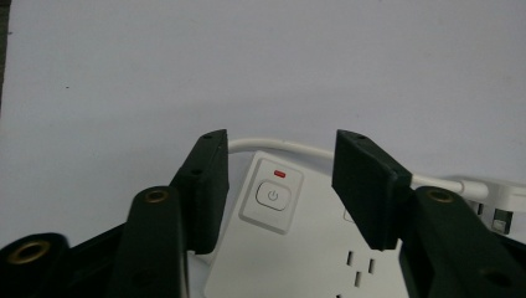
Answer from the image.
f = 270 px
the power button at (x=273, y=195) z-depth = 0.155 m
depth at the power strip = 0.147 m
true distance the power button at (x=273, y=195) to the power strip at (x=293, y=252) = 0.033 m
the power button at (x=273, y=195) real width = 0.018 m
